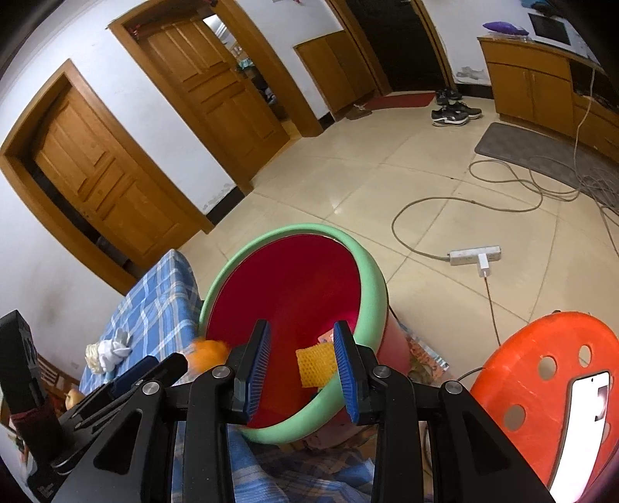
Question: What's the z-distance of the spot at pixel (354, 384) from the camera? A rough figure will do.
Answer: ~7 centimetres

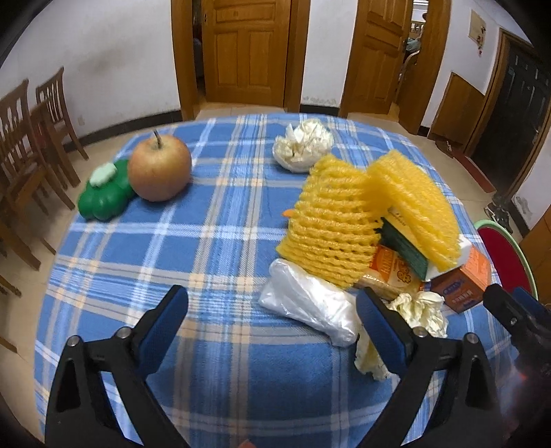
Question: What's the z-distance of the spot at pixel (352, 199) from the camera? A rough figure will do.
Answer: ~11 centimetres

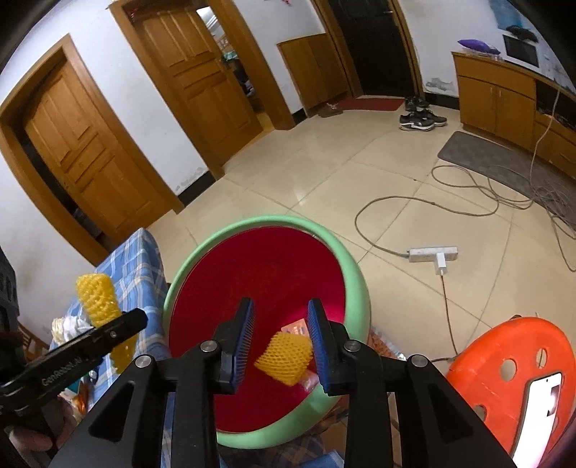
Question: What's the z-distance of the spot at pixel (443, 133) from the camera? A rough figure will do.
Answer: ~108 centimetres

